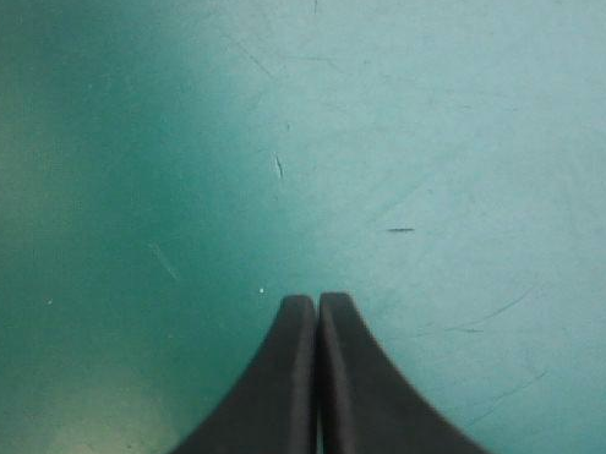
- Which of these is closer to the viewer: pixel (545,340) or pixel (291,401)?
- pixel (291,401)
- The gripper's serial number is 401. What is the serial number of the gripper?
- The gripper's serial number is 401.
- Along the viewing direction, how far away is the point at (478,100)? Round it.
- 22 centimeters
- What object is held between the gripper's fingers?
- Nothing visible
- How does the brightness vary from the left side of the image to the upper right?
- The left side is darker, while the upper right is paler and brighter.
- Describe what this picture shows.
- Dark gripper fingers point up from the bottom edge over a scuffed, scratched teal-green surface with nothing else on it.
